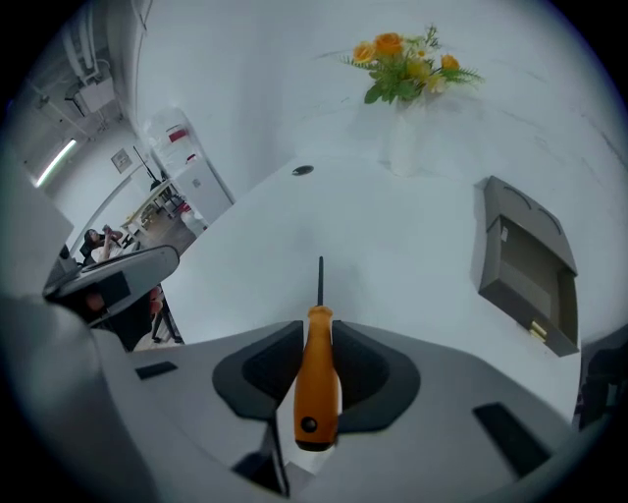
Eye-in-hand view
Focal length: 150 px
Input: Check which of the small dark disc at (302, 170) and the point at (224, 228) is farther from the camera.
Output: the small dark disc at (302, 170)
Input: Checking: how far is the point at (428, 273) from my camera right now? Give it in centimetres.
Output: 17.7 centimetres
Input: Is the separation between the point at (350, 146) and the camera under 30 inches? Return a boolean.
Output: true
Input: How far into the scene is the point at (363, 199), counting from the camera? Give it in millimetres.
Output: 290 millimetres
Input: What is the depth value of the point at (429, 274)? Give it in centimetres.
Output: 17.6 centimetres
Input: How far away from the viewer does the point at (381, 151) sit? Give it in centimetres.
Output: 35.7 centimetres
